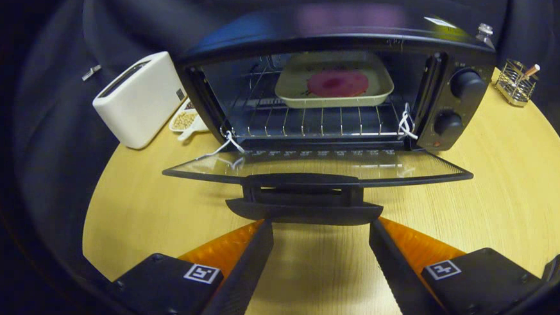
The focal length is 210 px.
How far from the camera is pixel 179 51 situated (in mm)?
638

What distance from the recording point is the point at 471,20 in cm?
34.9

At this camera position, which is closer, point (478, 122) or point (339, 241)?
point (339, 241)

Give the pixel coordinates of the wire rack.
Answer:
(312, 122)

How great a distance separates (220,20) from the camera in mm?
545

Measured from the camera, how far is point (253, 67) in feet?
1.127

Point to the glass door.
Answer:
(318, 167)

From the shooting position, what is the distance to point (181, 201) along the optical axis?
307mm

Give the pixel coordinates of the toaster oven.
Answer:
(337, 86)

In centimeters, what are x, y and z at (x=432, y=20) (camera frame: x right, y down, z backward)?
(17.5, -18.8, -14.8)

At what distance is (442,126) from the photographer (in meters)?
0.184

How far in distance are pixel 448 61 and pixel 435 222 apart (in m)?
0.211

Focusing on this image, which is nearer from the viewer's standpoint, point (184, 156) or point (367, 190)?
point (367, 190)

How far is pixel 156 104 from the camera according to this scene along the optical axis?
0.413 m

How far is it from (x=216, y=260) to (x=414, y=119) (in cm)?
25.0

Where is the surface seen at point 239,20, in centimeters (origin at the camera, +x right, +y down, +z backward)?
(-7.3, -23.0, -24.9)

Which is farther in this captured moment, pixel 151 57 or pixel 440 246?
pixel 151 57

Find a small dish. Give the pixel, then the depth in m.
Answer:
[186,122], 0.410 m

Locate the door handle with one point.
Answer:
(304, 202)

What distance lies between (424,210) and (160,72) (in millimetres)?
573

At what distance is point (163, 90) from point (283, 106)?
30.8 cm

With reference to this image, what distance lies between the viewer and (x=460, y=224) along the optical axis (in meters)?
0.175
